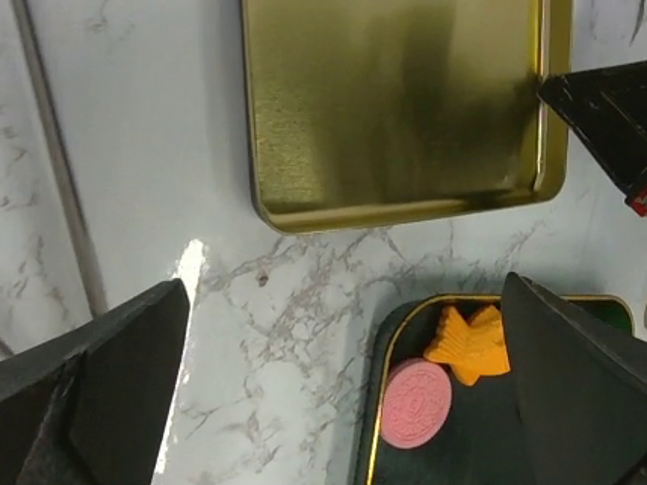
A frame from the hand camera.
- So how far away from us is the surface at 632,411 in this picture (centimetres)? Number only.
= 8.1
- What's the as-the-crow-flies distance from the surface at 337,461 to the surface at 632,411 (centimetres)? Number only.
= 22.4
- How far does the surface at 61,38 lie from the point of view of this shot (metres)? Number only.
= 0.201
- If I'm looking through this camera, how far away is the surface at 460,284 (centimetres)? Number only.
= 30.5
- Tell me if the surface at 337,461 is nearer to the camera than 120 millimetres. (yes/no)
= No
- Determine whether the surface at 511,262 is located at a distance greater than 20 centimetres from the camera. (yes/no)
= Yes
